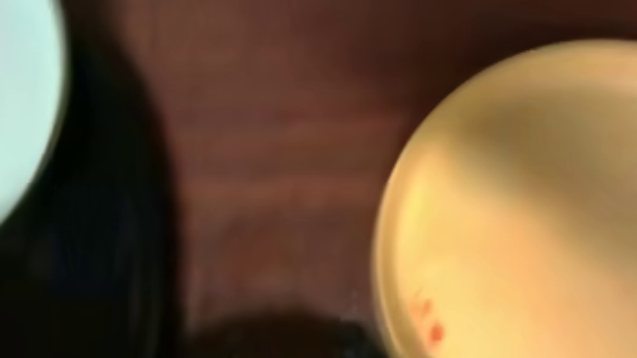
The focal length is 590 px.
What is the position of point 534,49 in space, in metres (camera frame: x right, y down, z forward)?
(0.099, -0.060, 0.276)

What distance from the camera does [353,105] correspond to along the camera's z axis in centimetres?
27.9

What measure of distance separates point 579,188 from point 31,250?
256mm

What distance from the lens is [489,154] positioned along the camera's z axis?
266mm

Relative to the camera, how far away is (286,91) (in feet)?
0.929

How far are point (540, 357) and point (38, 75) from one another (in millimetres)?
261

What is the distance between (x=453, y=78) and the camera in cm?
27.7

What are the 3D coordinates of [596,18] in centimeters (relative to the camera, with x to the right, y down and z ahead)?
(12.7, -7.4, 27.5)

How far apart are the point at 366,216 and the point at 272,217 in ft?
0.143

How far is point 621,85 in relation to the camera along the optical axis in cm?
26.1

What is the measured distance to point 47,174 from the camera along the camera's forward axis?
0.927ft

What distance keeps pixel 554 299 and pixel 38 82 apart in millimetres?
255

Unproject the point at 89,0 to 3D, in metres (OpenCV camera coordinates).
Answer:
(-0.121, -0.095, 0.300)

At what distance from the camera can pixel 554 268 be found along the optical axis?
259 millimetres

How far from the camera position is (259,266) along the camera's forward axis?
27.2cm

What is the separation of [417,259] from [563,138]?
0.083 meters

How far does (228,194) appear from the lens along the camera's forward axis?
278mm

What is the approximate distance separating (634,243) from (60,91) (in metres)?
0.261
